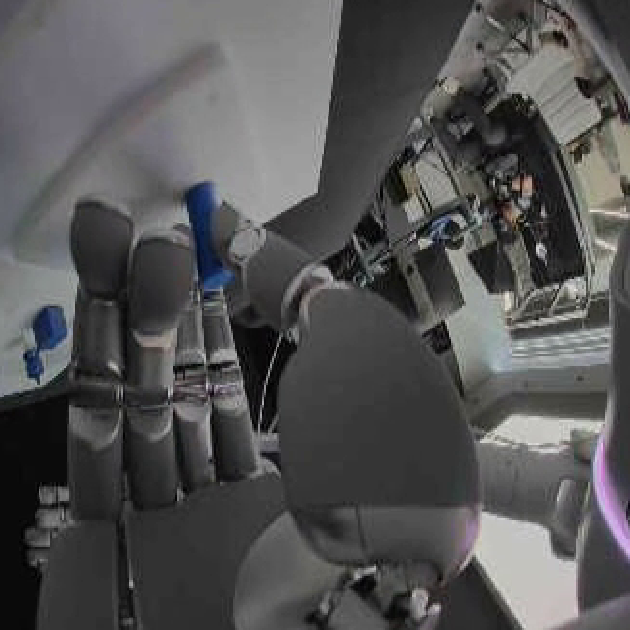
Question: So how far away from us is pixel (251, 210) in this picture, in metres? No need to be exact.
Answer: 0.19 metres.

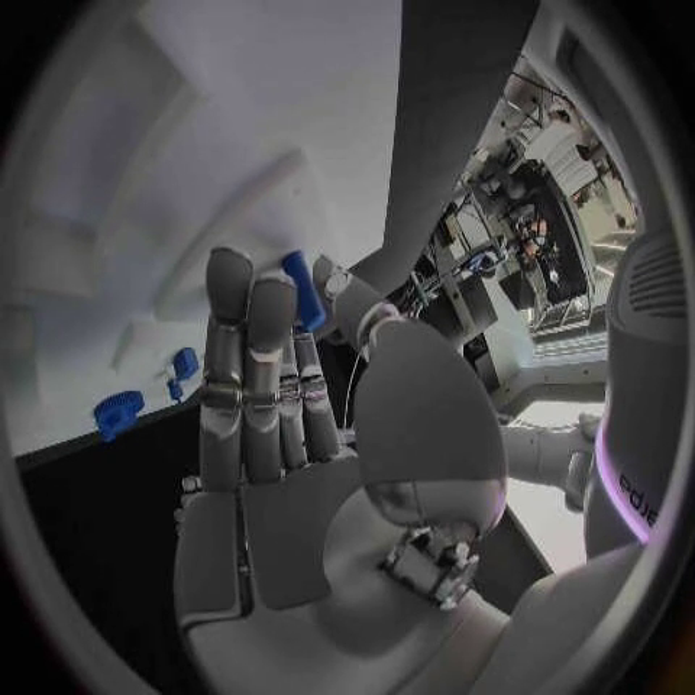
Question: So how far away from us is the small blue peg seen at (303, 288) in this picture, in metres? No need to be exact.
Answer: 0.12 metres.

